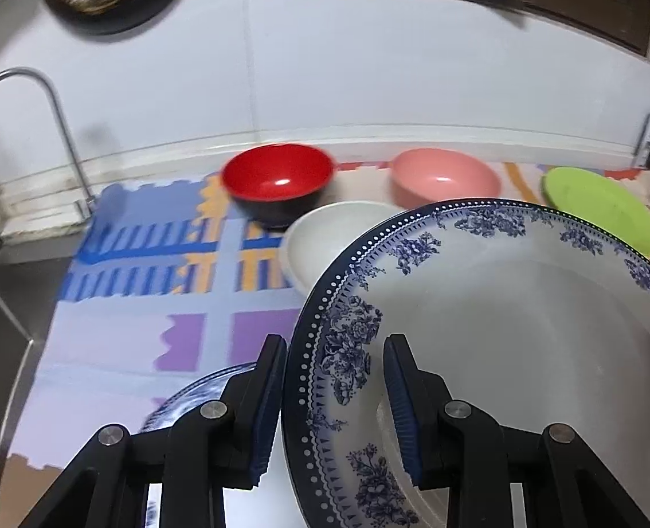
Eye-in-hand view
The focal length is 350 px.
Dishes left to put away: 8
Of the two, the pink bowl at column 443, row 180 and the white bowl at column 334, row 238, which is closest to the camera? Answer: the white bowl
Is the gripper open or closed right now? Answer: It's open.
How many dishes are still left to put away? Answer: 8 dishes
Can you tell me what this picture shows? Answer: A black two-fingered gripper is in front of a large white plate with a blue floral rim, with several colorful bowls and dishes behind it on a patterned covering beside a sink.
